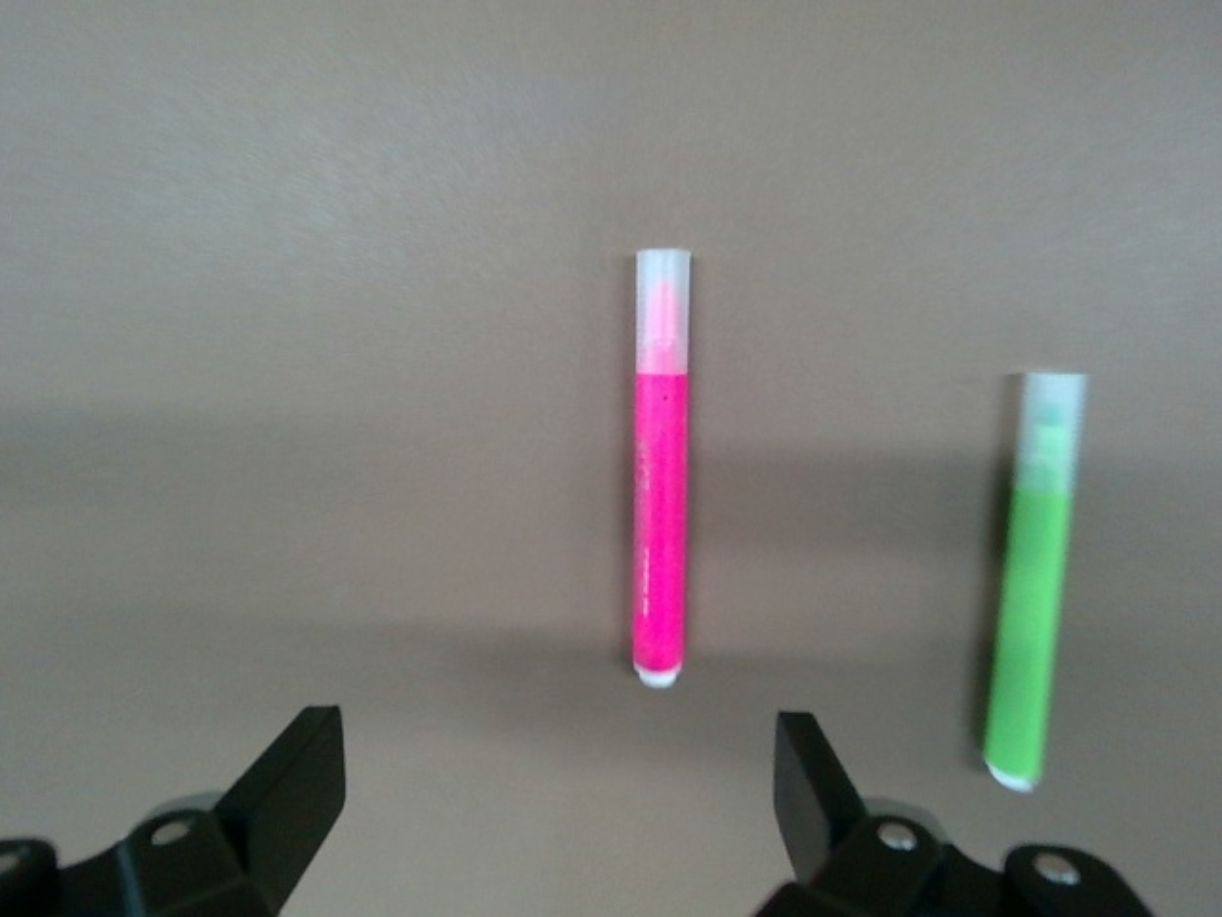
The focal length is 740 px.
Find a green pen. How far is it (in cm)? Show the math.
Position in the image: (1033, 574)
Edges: (1010, 788), (1056, 372)
Apparent size = √((1056 − 1010)² + (788 − 372)²) = 419 px
Physical size ≈ 13.2 cm
Depth = focal length × physical size ÷ apparent size = 740 × 13.2 ÷ 419 = 23.3 cm
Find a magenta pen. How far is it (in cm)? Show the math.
Position in the image: (659, 488)
Edges: (658, 686), (662, 249)
Apparent size = √((662 − 658)² + (686 − 249)²) = 437 px
Physical size ≈ 13.2 cm
Depth = focal length × physical size ÷ apparent size = 740 × 13.2 ÷ 437 = 22.4 cm
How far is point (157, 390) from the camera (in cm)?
22.8
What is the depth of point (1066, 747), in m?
0.240
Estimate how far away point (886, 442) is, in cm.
22.6
